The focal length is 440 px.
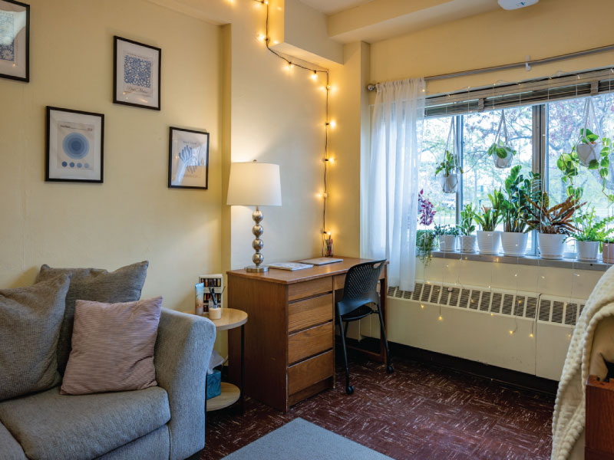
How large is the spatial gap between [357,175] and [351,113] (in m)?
0.53

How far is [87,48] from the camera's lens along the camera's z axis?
2414 millimetres

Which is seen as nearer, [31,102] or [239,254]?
[31,102]

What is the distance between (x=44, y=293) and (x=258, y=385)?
139 cm

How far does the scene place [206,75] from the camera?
2.99 metres

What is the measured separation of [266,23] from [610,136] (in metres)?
2.46

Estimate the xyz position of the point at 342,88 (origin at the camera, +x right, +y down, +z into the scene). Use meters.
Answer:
(0.31, -1.22, 3.78)

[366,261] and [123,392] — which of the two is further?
[366,261]

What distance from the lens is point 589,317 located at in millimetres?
1088

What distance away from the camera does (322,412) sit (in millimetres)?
2656

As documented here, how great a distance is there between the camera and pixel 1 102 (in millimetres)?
2127

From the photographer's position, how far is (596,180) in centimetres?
289

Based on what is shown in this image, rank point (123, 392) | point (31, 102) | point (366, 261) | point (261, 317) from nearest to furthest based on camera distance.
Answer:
1. point (123, 392)
2. point (31, 102)
3. point (261, 317)
4. point (366, 261)

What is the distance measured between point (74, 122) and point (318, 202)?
1991 mm

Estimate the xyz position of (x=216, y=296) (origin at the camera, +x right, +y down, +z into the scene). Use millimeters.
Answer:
(-546, 398, 2637)

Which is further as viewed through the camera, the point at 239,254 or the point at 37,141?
the point at 239,254

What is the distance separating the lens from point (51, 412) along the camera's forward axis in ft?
5.56

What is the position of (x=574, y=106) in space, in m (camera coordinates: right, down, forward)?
(1.82, -0.84, 2.98)

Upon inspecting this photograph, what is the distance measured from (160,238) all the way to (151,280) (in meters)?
0.27

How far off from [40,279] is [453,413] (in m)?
2.40

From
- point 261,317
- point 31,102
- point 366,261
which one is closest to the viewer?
point 31,102

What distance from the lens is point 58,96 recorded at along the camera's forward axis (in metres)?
2.31

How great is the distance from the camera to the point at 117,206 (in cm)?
255
